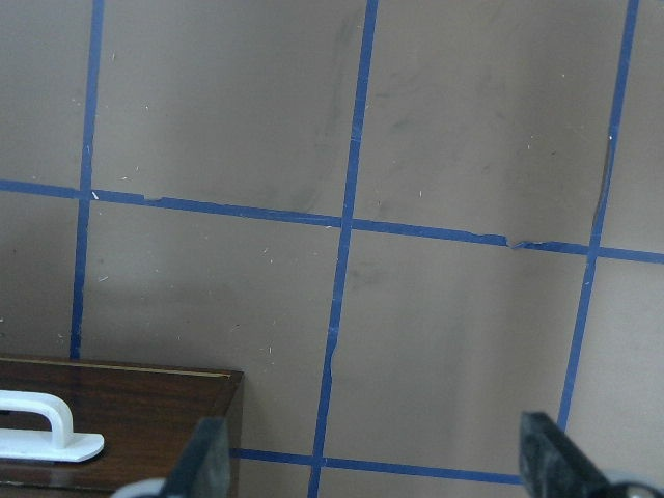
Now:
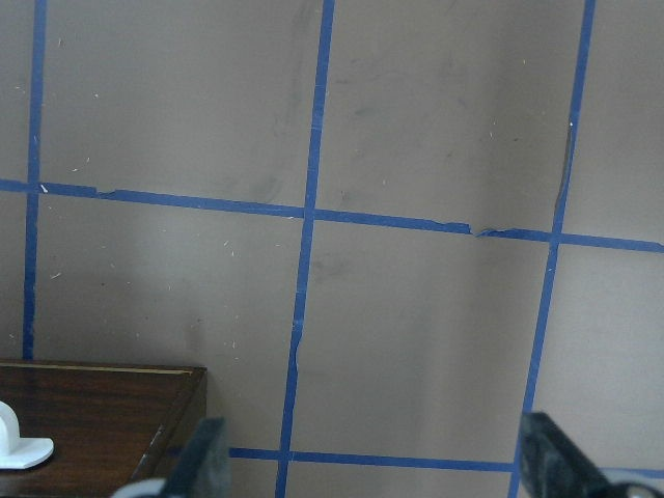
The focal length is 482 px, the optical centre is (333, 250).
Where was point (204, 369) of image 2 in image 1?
[242, 373]
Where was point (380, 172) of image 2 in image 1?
[417, 184]
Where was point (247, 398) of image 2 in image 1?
[282, 403]
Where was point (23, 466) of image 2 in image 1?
[77, 459]
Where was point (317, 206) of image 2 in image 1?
[355, 216]
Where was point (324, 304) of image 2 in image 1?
[359, 312]
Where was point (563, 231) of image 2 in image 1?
[601, 245]
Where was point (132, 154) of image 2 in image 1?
[178, 163]
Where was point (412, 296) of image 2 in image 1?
[447, 306]
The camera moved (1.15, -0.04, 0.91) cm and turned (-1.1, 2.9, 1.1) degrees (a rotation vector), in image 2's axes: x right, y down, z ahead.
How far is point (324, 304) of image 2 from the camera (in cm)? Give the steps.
Match in image 1: (359, 312)
Lens distortion: small
Corrected for the turn = (359, 312) rotated by (1.1, -2.9, -1.1) degrees = (336, 302)
Disparity in x = 336 - 324 = 12 px
Pixels from centre = 336 - 333 = 3 px
Depth = (focal length * move right - pixels from centre * move ahead) / disparity = (482 * 1.15 - 3 * 0.91) / 12 = (554.3 - 2.73) / 12 = 551.57 / 12 = 46.0 cm
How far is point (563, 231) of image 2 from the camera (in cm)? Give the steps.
Match in image 1: (601, 245)
Lens distortion: small
Corrected for the turn = (601, 245) rotated by (1.1, -2.9, -1.1) degrees = (570, 231)
Disparity in x = 570 - 563 = 7 px, too small to triangulate
Depth ~ 46.2 cm
